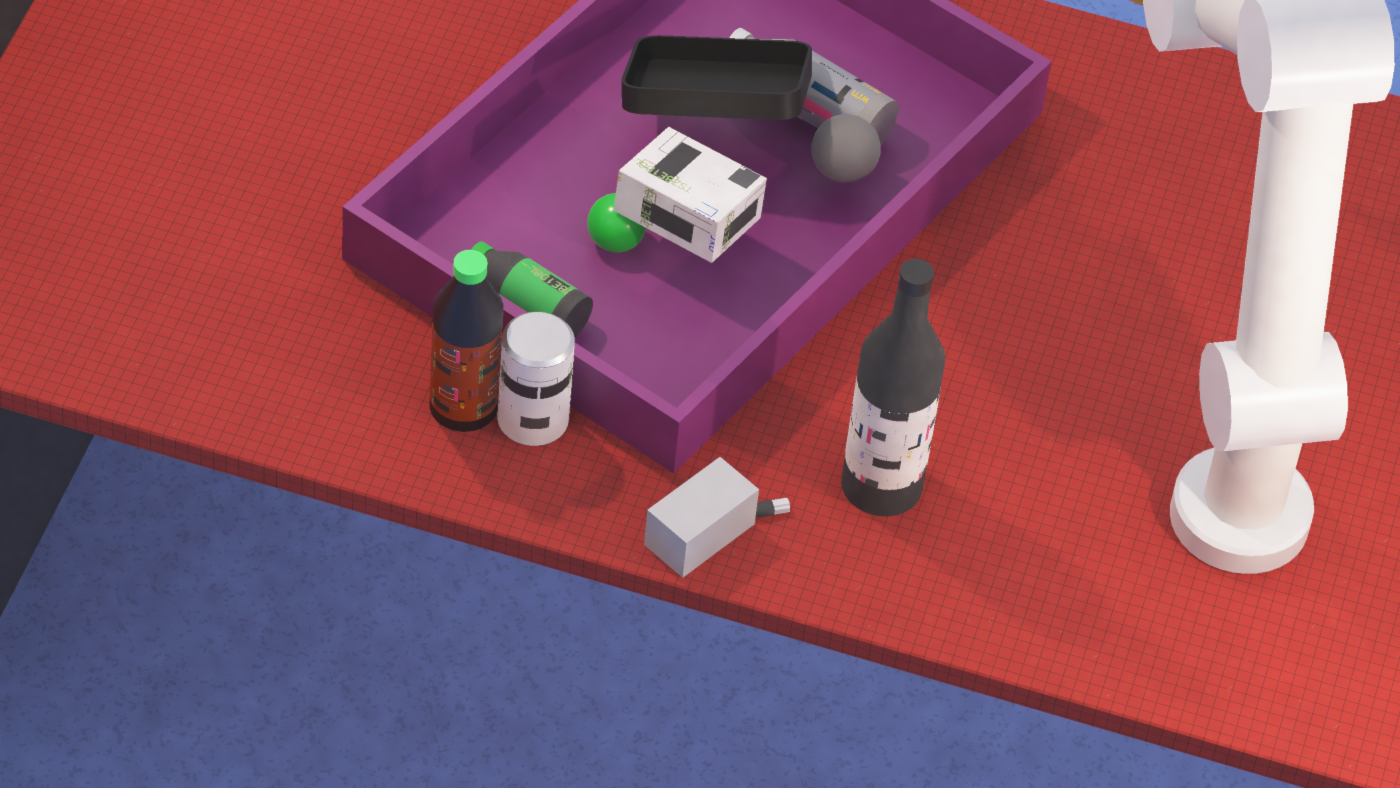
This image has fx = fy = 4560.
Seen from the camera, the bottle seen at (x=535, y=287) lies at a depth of 4.3 metres.
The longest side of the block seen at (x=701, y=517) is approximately 0.1 metres.
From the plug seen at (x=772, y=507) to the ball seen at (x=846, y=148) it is 0.4 metres.
